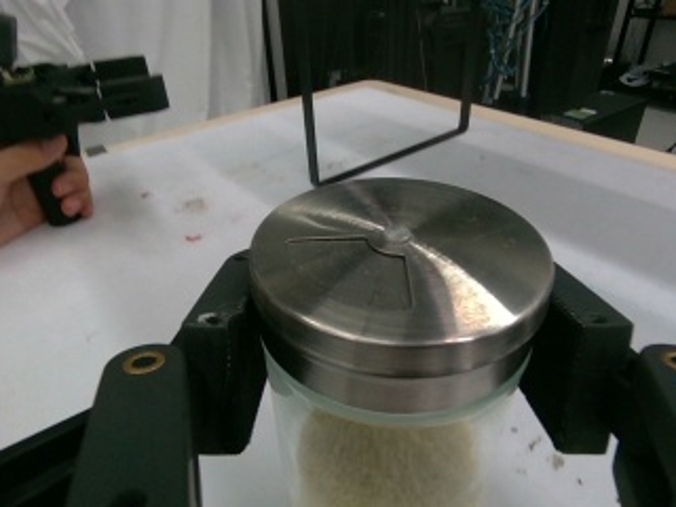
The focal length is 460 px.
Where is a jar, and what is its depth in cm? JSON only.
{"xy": [402, 269], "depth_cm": 7.7}
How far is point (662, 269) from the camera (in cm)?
27.9
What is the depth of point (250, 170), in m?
0.432
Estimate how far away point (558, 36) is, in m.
2.111
